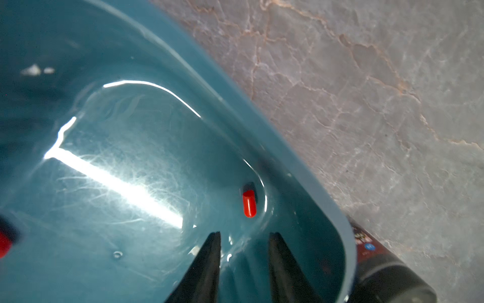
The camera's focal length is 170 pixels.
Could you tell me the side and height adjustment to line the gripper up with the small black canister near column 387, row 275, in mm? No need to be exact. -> 97 millimetres right, 35 millimetres down
